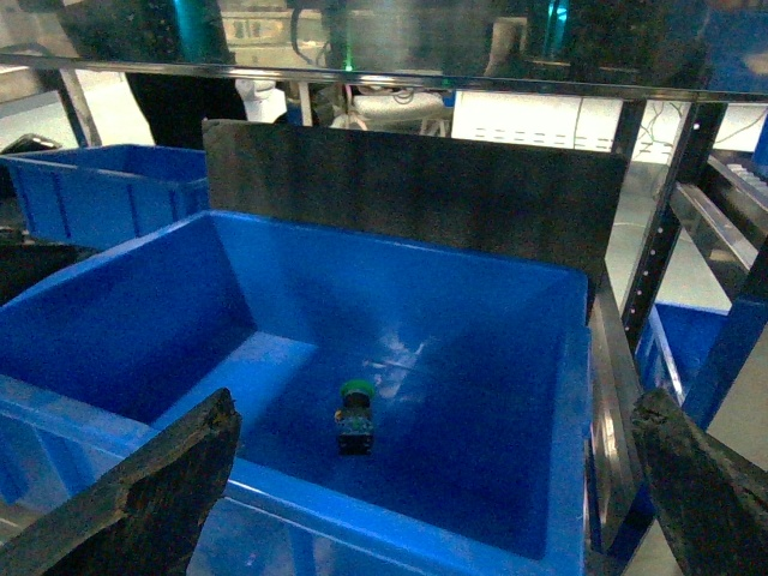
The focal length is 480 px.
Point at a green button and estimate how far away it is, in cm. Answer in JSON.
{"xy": [354, 414], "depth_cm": 48.8}
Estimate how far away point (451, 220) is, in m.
0.519
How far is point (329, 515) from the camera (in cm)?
22.9
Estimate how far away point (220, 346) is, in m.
0.633
